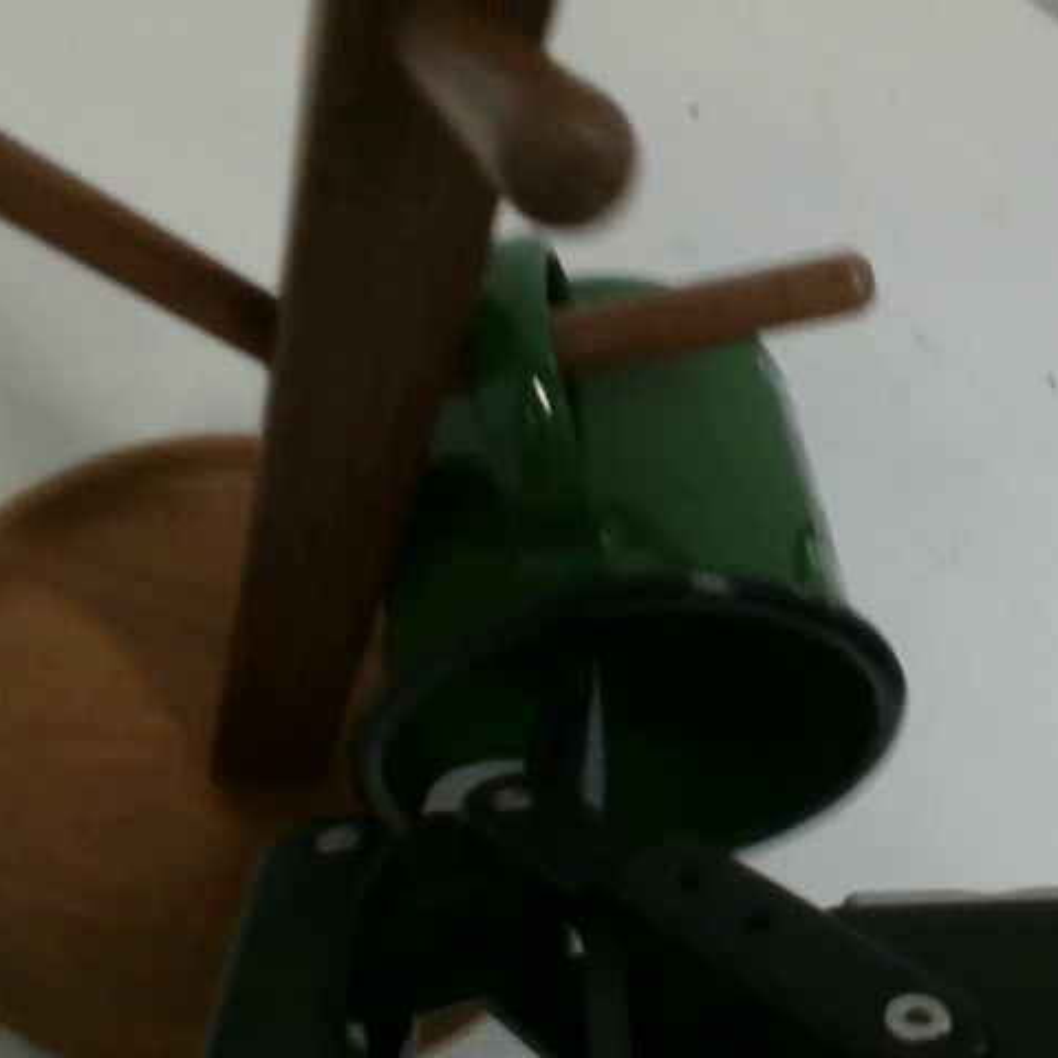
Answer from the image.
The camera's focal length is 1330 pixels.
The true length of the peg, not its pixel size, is 4.4 cm.
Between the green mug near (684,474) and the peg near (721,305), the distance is 2.6 cm.
